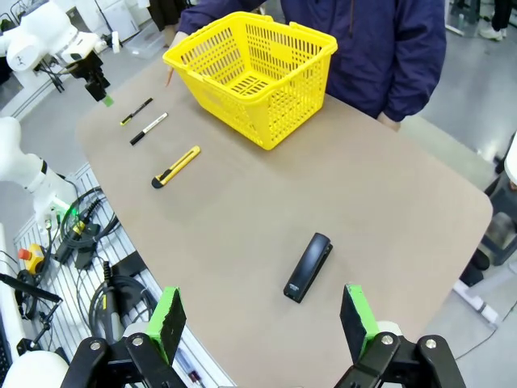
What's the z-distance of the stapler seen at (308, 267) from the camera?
46.0 centimeters
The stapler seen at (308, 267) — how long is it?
11.7 centimeters
